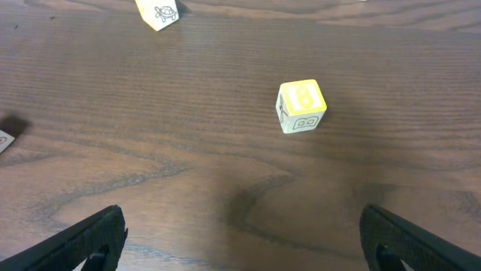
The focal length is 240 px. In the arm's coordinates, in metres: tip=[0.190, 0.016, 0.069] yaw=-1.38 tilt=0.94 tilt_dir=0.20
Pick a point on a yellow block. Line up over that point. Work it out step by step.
Yellow block: at (301, 106)
Spot straight below the gripper: (239, 244)
Gap right in the picture ≈ 0.046 m
Gap up in the picture ≈ 0.092 m
Picture right, in the arm's axes = (cos(yaw), sin(yaw)) = (cos(-1.38), sin(-1.38)) = (0.190, -0.982)
Picture up, in the arm's axes = (-sin(yaw), cos(yaw)) = (0.982, 0.190)
Move = gap right * picture right + gap up * picture up = 0.046 * (0.190, -0.982) + 0.092 * (0.982, 0.190) = (0.099, -0.028) m
Target = tip + move = (0.190, 0.016) + (0.099, -0.028) = (0.289, -0.012) m
Distance to move = sqrt(0.099^2 + (-0.028)^2) = 0.103 m
Lined up before moving (within 0.02 m)? 0.103 >= 0.02, so no
